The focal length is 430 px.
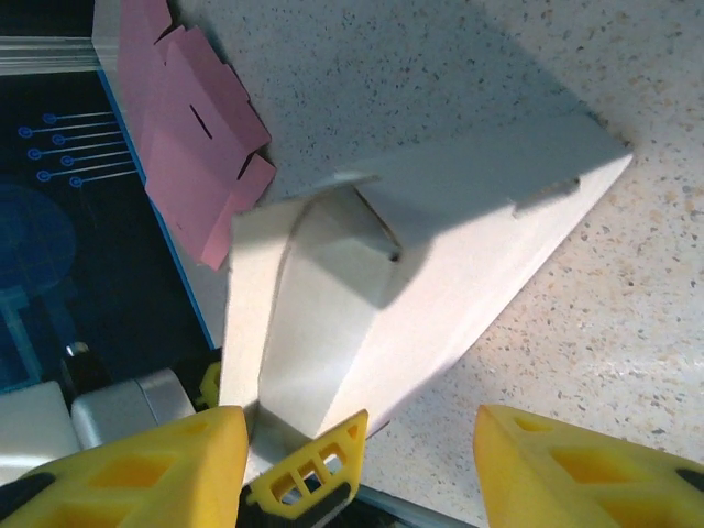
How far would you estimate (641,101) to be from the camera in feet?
0.529

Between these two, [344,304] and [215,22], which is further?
[215,22]

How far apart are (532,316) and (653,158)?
0.095 metres

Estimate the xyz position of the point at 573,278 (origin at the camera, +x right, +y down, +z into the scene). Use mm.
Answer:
(105, 5, 204)

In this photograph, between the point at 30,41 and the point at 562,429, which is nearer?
the point at 562,429

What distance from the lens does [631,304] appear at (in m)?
0.187

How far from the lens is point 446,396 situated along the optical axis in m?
0.301

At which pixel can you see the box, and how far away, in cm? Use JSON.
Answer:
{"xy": [440, 253], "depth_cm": 11.2}

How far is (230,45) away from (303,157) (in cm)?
12.9

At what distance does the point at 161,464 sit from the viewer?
0.232ft

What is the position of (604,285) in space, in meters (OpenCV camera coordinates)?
(0.113, 0.008, 0.193)

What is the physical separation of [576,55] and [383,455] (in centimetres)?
34.5

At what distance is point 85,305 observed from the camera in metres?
0.668

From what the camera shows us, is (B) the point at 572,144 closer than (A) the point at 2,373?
Yes

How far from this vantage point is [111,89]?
2.290 feet

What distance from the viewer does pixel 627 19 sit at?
0.157 meters

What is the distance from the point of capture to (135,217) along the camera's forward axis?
28.91 inches

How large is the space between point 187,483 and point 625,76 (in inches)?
7.62
